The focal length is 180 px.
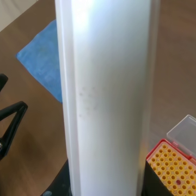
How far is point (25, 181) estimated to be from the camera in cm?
8.5

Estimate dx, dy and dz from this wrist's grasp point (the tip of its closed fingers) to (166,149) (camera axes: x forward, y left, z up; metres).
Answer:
(0.178, -0.104, -0.050)

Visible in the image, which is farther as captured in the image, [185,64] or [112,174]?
[185,64]

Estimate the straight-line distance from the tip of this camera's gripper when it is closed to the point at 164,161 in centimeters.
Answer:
20.6

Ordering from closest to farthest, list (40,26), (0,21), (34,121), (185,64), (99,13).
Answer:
(99,13), (185,64), (34,121), (40,26), (0,21)

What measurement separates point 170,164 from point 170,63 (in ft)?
0.784

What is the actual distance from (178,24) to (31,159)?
490mm

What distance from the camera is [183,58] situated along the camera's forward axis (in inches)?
15.98

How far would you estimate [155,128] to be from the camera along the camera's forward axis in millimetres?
354

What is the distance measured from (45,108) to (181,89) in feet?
1.095

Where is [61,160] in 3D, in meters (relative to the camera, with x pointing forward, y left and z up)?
(0.390, 0.080, -0.137)

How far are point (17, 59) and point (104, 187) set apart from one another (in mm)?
632

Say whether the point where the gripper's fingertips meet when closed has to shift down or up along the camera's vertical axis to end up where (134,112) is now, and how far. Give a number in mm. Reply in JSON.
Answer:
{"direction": "up", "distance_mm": 27}

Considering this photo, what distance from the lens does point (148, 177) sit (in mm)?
69

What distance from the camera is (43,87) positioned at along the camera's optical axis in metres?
0.510

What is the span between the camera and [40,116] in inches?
18.34

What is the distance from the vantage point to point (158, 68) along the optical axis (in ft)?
1.363

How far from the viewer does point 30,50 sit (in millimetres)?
608

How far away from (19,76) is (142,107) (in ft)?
1.884

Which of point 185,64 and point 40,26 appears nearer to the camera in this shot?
point 185,64

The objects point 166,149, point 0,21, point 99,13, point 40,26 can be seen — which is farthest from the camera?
point 0,21

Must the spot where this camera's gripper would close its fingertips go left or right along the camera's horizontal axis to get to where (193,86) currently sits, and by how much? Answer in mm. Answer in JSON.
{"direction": "right", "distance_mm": 196}

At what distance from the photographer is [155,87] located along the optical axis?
396 mm

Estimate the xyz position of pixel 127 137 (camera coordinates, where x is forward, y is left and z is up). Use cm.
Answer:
(5.8, -1.0, -1.3)

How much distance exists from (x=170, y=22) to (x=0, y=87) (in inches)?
17.08

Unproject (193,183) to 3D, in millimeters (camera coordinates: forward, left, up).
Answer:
(66, -36, -33)
